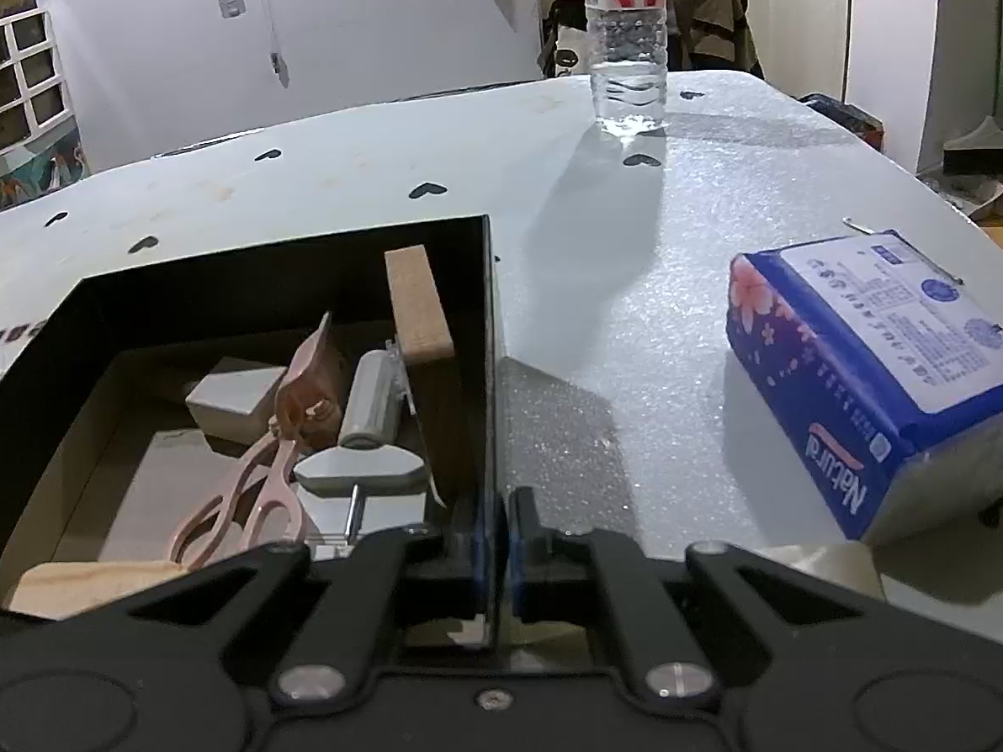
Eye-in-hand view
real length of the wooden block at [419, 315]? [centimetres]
9 cm
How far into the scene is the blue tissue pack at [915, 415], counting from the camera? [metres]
0.15 m
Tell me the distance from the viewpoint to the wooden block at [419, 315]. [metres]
0.19 m
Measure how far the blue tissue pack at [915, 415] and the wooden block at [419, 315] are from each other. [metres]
0.15 m
